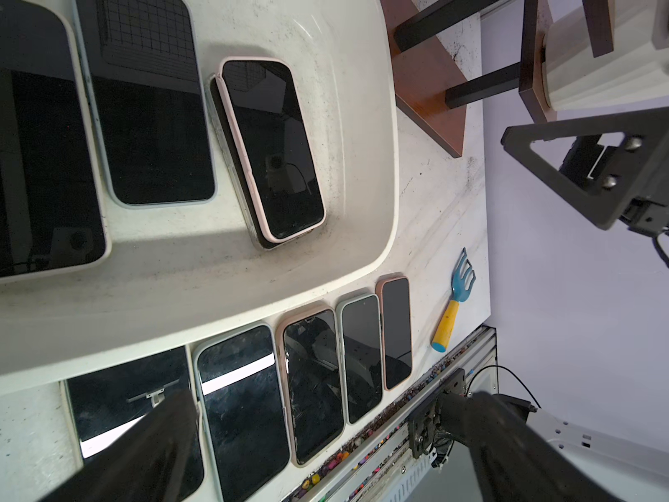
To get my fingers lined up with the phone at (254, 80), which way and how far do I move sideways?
Roughly 7.3 centimeters to the left for the phone at (254, 80).
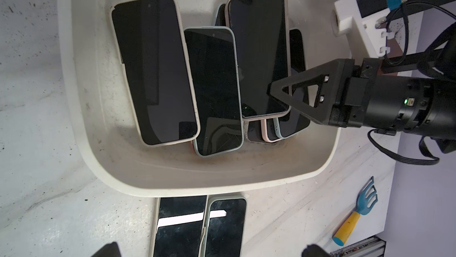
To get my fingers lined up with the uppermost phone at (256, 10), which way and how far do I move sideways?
Roughly 5.5 centimeters to the right for the uppermost phone at (256, 10).
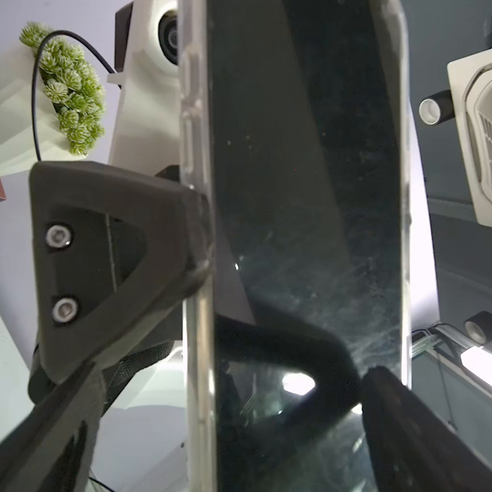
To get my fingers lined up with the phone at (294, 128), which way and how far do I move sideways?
Roughly 1.5 centimeters to the right for the phone at (294, 128).
